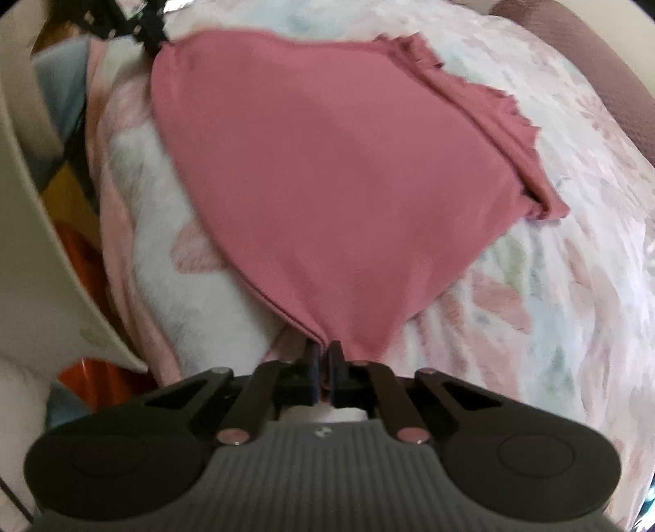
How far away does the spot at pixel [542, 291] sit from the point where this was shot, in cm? 27.4 centimetres
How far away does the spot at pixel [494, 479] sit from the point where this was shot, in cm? 3.9 centimetres
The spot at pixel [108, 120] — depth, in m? 0.201 metres
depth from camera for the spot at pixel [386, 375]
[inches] 3.5 inches
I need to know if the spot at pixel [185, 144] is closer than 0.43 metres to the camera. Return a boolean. true
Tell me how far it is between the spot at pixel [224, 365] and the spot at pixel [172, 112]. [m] 0.201 metres
